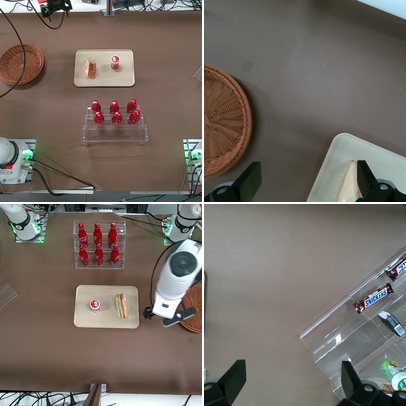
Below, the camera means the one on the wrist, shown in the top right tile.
**Question:** Tell me the distance from the viewpoint to the basket near (209, 122). (in millimetres) Answer in a sentence.
**Answer:** The range from the camera to the basket near (209, 122) is 451 millimeters.

**Question:** Is the basket near (209, 122) found on the right side of the jaws from the camera's view?
**Answer:** no

